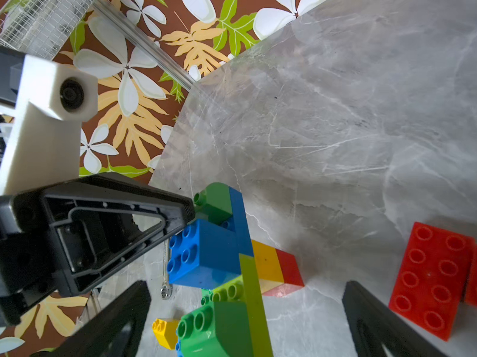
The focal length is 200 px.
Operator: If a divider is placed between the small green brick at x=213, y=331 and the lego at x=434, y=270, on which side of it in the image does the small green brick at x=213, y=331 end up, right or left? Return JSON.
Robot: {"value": "left"}
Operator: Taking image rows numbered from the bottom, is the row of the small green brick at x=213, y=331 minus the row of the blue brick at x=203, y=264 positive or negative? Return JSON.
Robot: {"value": "negative"}
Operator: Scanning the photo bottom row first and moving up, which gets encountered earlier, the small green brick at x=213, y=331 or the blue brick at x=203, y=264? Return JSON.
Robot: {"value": "the small green brick"}
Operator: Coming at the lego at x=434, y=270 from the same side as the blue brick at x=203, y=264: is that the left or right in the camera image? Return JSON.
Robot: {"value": "left"}
